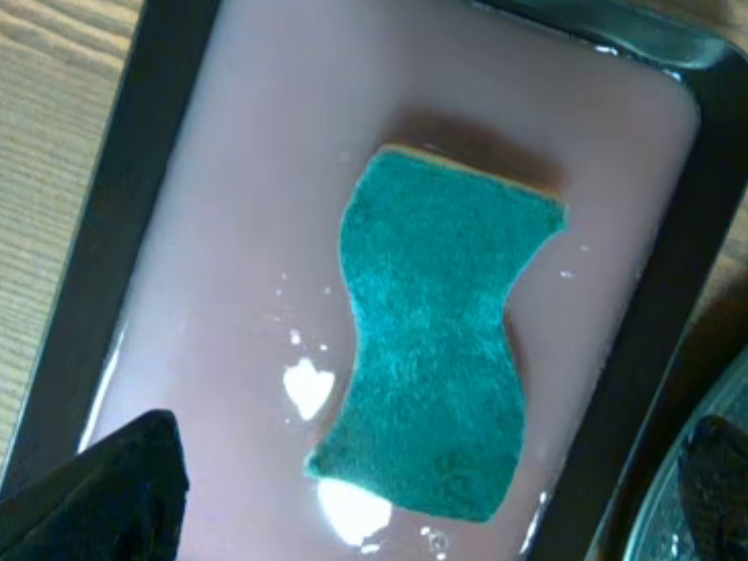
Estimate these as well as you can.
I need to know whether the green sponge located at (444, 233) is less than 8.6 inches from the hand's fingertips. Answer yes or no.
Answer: Yes.
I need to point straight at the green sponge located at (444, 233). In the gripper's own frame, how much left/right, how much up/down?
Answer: 0.2 inches right and 1.1 inches down.
